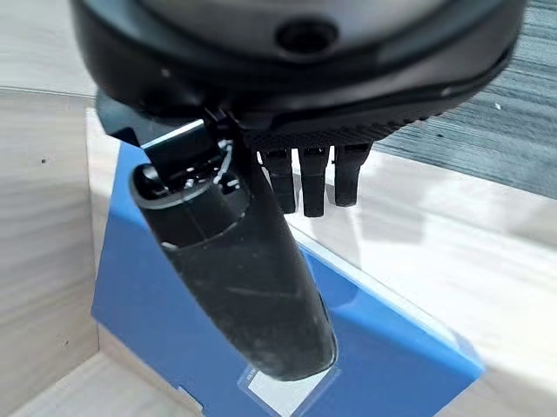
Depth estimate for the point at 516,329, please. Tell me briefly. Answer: The camera is 17.9 cm from the point at 516,329.
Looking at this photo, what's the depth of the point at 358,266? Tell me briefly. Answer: 20.9 cm from the camera.
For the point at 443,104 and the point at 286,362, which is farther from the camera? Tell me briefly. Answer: It would be the point at 286,362.
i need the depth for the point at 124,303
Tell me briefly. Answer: It's about 28.5 cm away.
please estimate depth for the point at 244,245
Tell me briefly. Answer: The point at 244,245 sits about 6.7 cm away.
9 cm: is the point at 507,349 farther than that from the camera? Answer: Yep.
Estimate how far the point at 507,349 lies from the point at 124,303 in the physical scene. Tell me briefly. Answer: About 34.2 cm.
